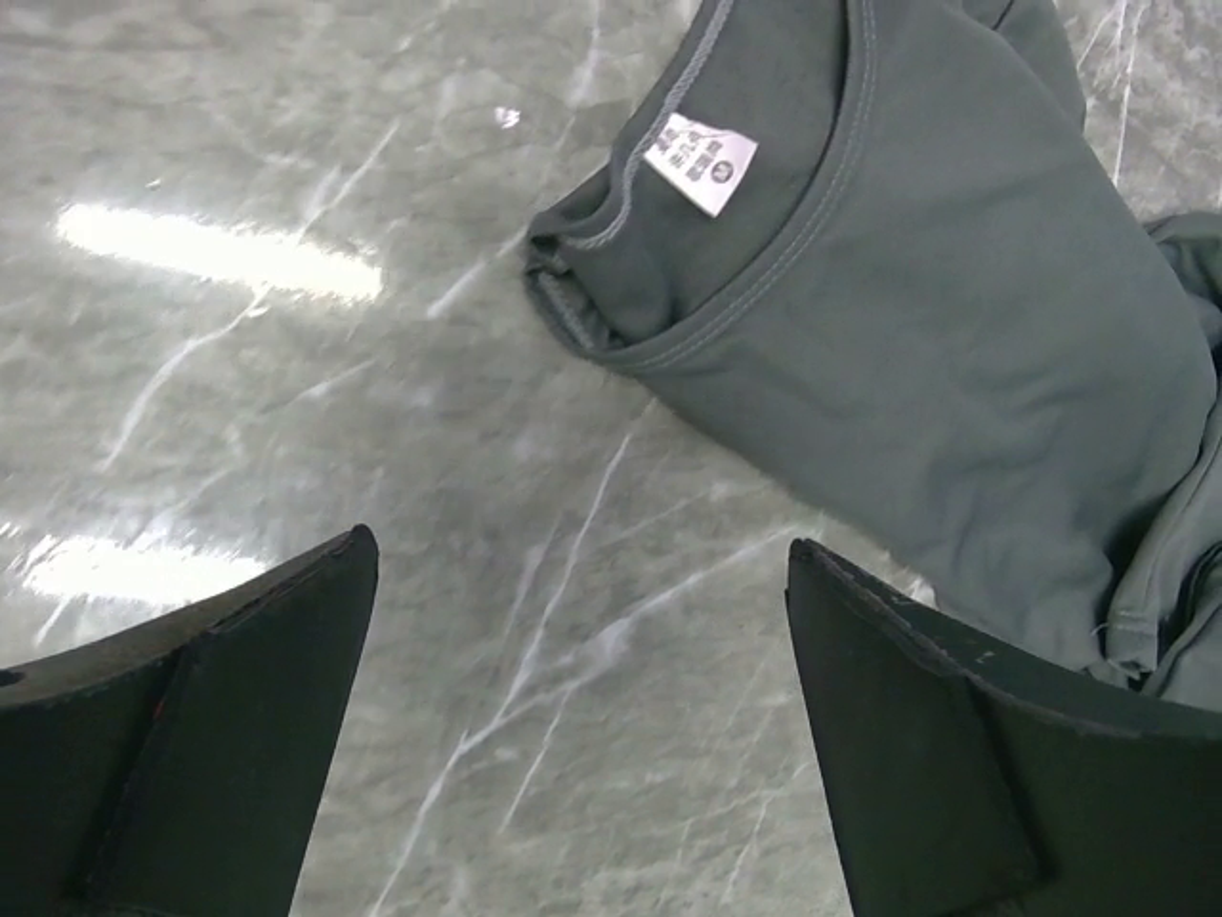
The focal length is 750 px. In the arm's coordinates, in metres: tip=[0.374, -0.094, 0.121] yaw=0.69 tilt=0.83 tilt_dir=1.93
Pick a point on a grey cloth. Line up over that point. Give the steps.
Grey cloth: at (927, 316)
Going straight down, the gripper lands at: (487, 481)
Offset right in the picture ≈ 0.152 m
Offset up in the picture ≈ 0.057 m
Picture right, in the arm's axes = (cos(yaw), sin(yaw)) = (cos(0.69), sin(0.69)) = (0.771, 0.637)
Picture up, in the arm's axes = (-sin(yaw), cos(yaw)) = (-0.637, 0.771)
Move = offset right * picture right + offset up * picture up = 0.152 * (0.771, 0.637) + 0.057 * (-0.637, 0.771) = (0.081, 0.141) m
Target = tip + move = (0.374, -0.094) + (0.081, 0.141) = (0.455, 0.047) m
Length of the move = sqrt(0.081^2 + 0.141^2) = 0.163 m
Lined up already (within 0.02 m)? 0.163 >= 0.02, so no
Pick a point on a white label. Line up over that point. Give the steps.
White label: at (697, 157)
Going straight down, the gripper lands at: (487, 481)
Offset right in the picture ≈ 0.067 m
Offset up in the picture ≈ 0.107 m
Picture right, in the arm's axes = (cos(yaw), sin(yaw)) = (cos(0.69), sin(0.69)) = (0.771, 0.637)
Picture up, in the arm's axes = (-sin(yaw), cos(yaw)) = (-0.637, 0.771)
Move = offset right * picture right + offset up * picture up = 0.067 * (0.771, 0.637) + 0.107 * (-0.637, 0.771) = (-0.017, 0.125) m
Target = tip + move = (0.374, -0.094) + (-0.017, 0.125) = (0.357, 0.031) m
Length of the move = sqrt((-0.017)^2 + 0.125^2) = 0.126 m
Lined up already (within 0.02 m)? 0.126 >= 0.02, so no
